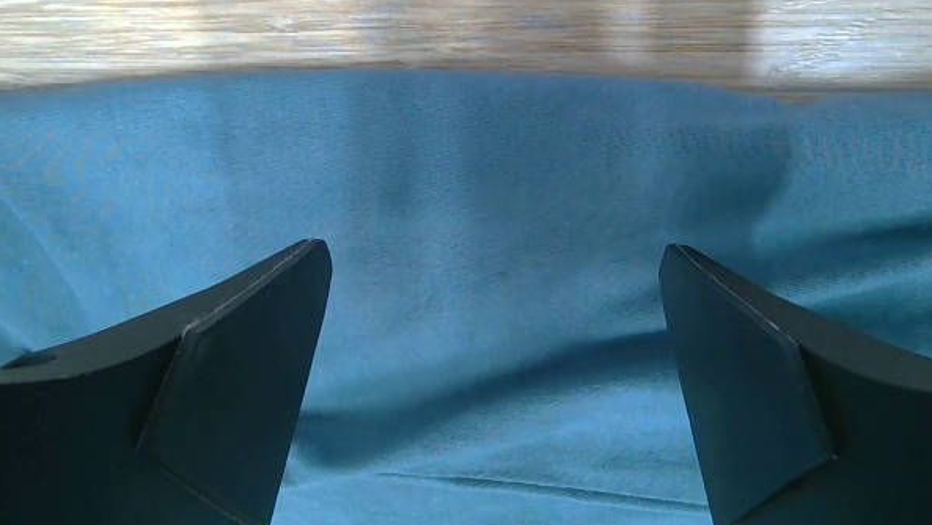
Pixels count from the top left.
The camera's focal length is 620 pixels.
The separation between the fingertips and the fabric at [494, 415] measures 2.7 inches.
